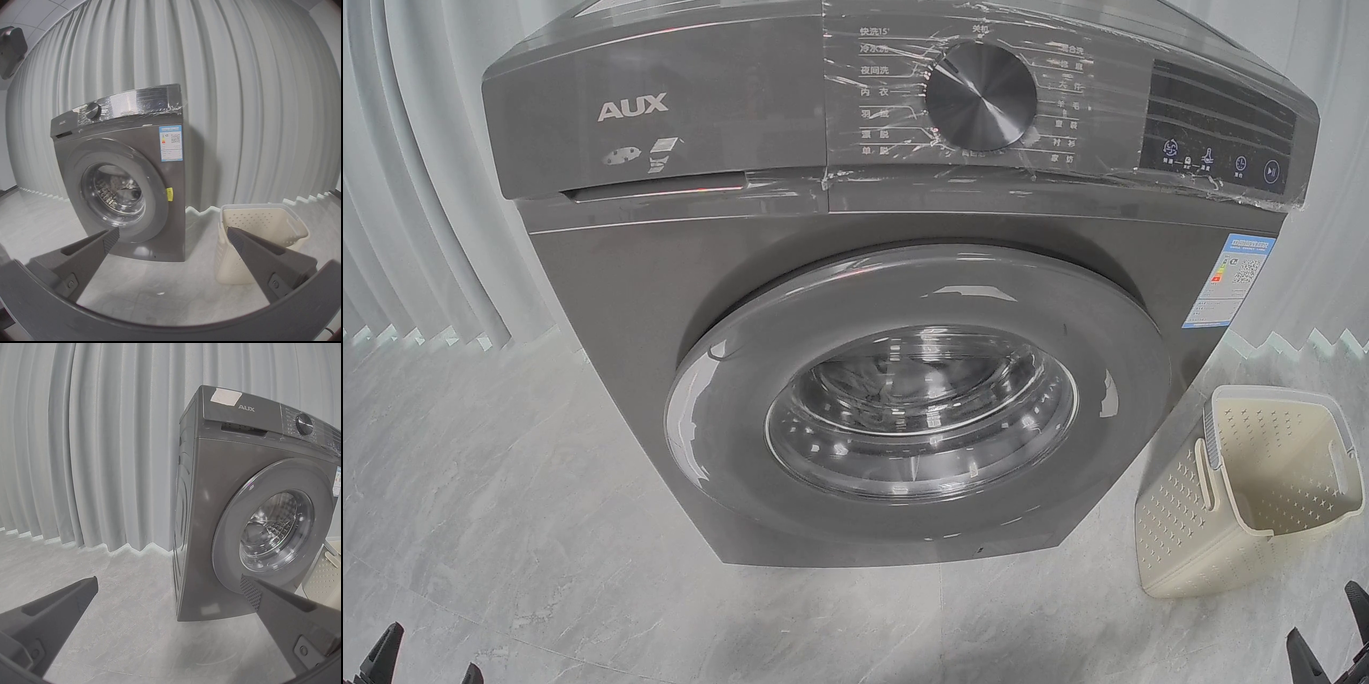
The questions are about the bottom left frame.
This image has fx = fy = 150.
Looking through the camera, the machine at (260, 499) is about 15 inches away.
Of pixel (229, 570) and pixel (127, 633), the more remote from the camera is pixel (127, 633).
The z-distance from the camera to pixel (284, 414) is 11 inches.
The photo places pixel (267, 399) at a depth of 11 inches.
Of pixel (200, 599) and pixel (168, 562), the more distant from the viewpoint is pixel (168, 562).
From the look of it, pixel (116, 603) is 26 inches from the camera.
